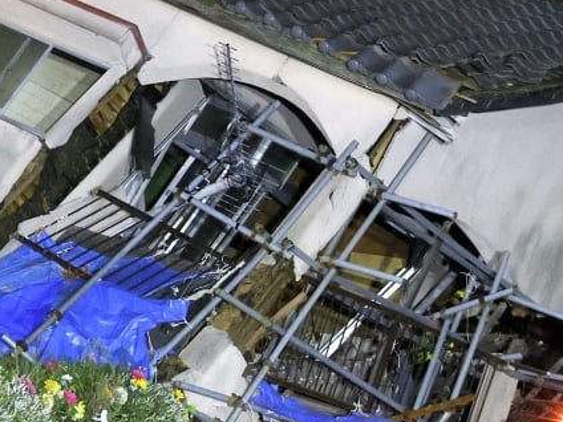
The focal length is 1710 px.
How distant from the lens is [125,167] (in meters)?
17.4

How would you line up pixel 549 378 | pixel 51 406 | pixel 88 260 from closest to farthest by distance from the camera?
1. pixel 51 406
2. pixel 88 260
3. pixel 549 378

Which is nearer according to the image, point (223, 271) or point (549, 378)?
point (223, 271)

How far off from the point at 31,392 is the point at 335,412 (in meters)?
7.17

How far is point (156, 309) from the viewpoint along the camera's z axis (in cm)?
1606

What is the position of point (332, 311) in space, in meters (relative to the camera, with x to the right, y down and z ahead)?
(0.54, 1.08, 18.72)

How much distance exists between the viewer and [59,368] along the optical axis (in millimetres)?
13094

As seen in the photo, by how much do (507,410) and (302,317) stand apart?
409 cm

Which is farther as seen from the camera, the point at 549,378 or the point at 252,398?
the point at 549,378

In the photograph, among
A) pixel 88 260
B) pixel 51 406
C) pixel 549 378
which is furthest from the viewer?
pixel 549 378

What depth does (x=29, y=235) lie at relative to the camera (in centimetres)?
1664

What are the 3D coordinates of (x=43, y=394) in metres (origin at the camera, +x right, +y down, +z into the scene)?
(-1.67, 1.30, 12.03)

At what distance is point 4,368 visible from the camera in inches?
477

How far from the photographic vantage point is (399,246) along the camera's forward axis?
64.6 ft

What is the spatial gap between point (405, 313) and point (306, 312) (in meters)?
1.65

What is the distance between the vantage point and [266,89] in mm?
16789

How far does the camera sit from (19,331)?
15.8 meters

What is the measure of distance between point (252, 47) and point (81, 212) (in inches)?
94.5

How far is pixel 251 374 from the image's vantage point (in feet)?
55.7

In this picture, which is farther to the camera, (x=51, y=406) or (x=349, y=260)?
(x=349, y=260)

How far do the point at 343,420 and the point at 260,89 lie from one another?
3.49 m

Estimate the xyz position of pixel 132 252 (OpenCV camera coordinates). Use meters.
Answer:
(-1.46, 0.41, 16.79)

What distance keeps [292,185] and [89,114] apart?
10.2 feet
